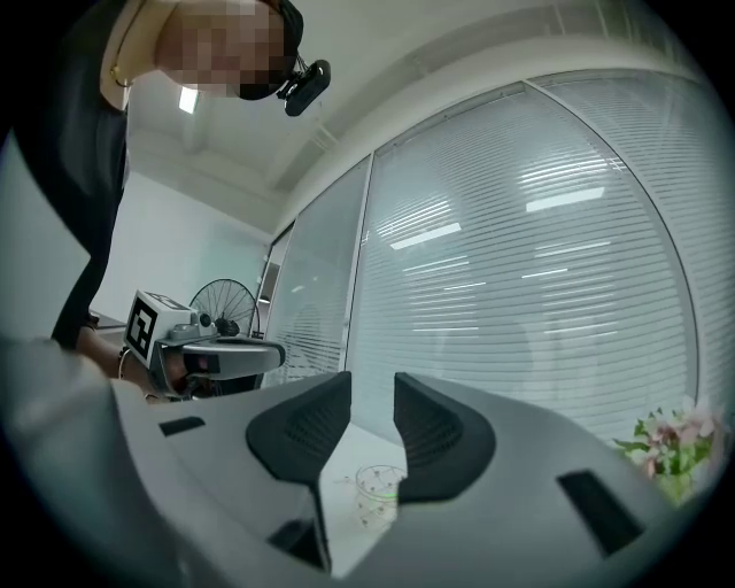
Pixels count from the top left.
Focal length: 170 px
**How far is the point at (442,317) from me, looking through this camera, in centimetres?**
47.8 cm, roughly.

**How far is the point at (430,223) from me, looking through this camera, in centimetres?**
59.6 cm, roughly.

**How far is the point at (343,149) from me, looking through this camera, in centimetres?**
146.3 cm, roughly.

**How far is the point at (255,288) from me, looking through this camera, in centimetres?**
192.1 cm, roughly.

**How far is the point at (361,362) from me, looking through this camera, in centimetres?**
61.8 cm, roughly.

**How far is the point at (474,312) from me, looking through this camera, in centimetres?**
42.2 cm, roughly.

